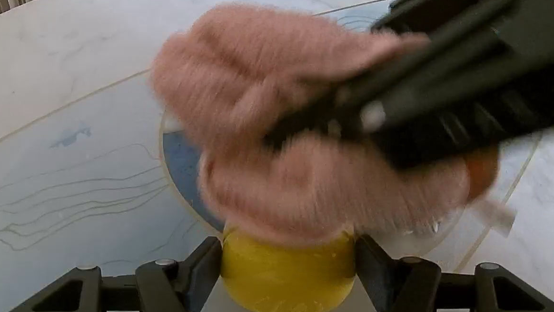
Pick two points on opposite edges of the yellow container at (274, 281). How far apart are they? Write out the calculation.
Physical size ≈ 5.2 cm
Opposite edges: (221, 272), (354, 277)
Size in pixels = √((354 − 221)² + (277 − 272)²) = 133 px
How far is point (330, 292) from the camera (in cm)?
12.9
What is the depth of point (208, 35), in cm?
12.9
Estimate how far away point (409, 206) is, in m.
0.100
